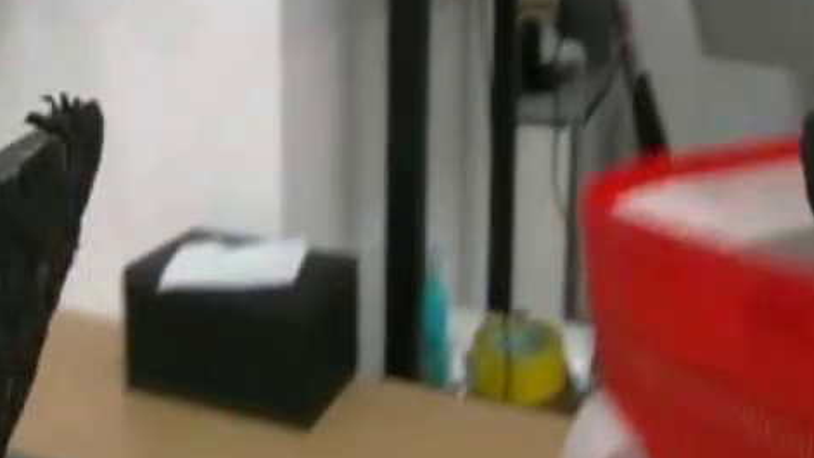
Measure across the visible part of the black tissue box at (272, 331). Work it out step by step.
Real size ≈ 22.6 cm
Edges: (125, 305), (355, 346)
Size in pixels = √((355 − 125)² + (346 − 305)²) = 234 px
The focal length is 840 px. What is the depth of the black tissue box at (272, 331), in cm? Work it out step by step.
Depth = focal length × real size / size in pixels = 840 × 22.6 / 234 = 81.1 cm
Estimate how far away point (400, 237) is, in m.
1.012
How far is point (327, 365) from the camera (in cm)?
80.6
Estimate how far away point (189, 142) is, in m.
0.936
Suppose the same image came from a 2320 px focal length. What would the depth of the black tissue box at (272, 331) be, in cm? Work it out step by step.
Depth = focal length × real size / size in pixels = 2320 × 22.6 / 234 = 224.1 cm
